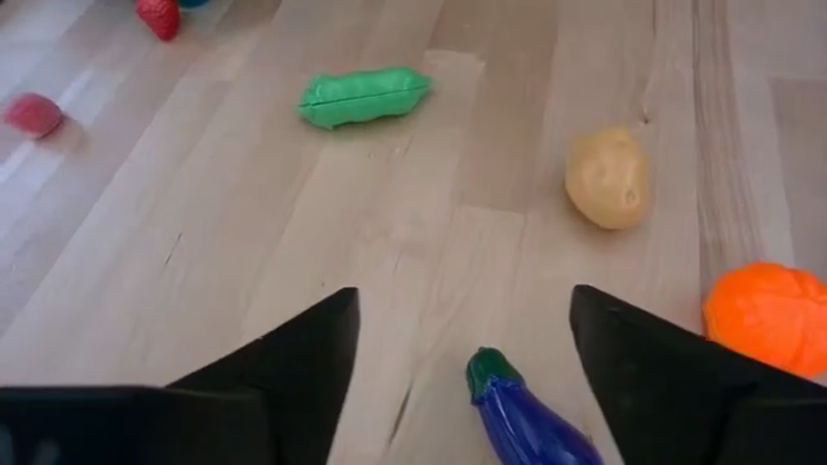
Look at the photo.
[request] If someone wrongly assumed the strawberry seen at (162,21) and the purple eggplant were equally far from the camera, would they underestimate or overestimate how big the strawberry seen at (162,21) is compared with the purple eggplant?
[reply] underestimate
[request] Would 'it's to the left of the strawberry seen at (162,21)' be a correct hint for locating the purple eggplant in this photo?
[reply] no
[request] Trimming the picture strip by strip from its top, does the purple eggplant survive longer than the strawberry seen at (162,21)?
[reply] yes
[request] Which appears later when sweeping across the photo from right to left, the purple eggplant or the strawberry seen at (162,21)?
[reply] the strawberry
